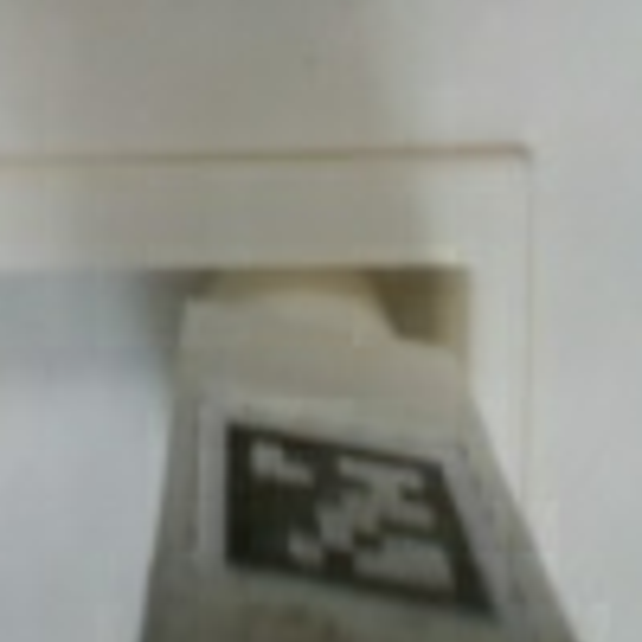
Question: What's the distance to the surface at 593,574 from the camera position in cm?
Answer: Around 12.2 cm.

Question: I'd like to know the distance between the surface at 118,131 and the surface at 118,613. Answer in cm.
Answer: It comes to 4.9 cm.

Question: depth of the surface at 118,131
Answer in cm.
Answer: It's roughly 11.1 cm from the lens.

Question: what is distance of the surface at 523,80 to the camera
Answer in cm.
Answer: Its depth is about 11.4 cm.

Question: How far away does the surface at 632,54 sit from the point where this was shot in cm?
Answer: 11.4 cm.

Question: camera to the surface at 619,510 longer than camera to the surface at 118,613? Write 1 for yes and 0 for no.
Answer: 0

Question: Could you estimate how far the surface at 260,3 is from the camera in cm?
Answer: I'd estimate 11.0 cm.

Question: What's the distance between the surface at 619,510 and the surface at 260,3 in cm?
Answer: Roughly 5.3 cm in a straight line.

